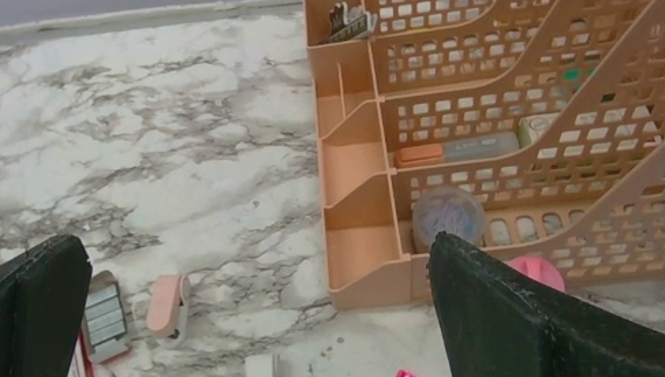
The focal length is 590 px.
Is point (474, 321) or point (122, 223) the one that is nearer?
point (474, 321)

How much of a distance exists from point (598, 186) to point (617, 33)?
134 mm

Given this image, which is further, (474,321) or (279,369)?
(279,369)

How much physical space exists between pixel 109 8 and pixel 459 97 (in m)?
0.523

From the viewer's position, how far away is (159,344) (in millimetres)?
537

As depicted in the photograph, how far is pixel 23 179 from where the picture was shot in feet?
2.154

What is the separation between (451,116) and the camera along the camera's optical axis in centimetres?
58.5

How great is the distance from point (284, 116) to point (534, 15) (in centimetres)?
27.4

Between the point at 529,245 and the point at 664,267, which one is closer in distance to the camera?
the point at 529,245

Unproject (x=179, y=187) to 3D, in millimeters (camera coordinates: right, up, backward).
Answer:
(-166, 1, -627)

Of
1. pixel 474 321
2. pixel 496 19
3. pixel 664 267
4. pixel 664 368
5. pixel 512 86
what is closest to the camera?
pixel 664 368

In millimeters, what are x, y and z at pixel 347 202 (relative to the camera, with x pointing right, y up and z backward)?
(12, -13, -539)

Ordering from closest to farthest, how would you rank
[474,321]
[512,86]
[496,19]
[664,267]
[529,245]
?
[474,321] → [529,245] → [664,267] → [512,86] → [496,19]

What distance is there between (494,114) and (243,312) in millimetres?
306

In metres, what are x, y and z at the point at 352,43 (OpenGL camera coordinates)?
(0.019, 0.144, -0.587)

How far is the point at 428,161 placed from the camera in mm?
584

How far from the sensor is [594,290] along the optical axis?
52.5 cm

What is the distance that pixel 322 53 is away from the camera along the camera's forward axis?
23.52 inches

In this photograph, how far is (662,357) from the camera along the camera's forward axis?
0.076 meters

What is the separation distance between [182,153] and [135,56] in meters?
0.185

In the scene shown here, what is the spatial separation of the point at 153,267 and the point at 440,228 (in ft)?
0.922

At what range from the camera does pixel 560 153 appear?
0.497 metres

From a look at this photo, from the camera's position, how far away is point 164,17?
77.9 cm
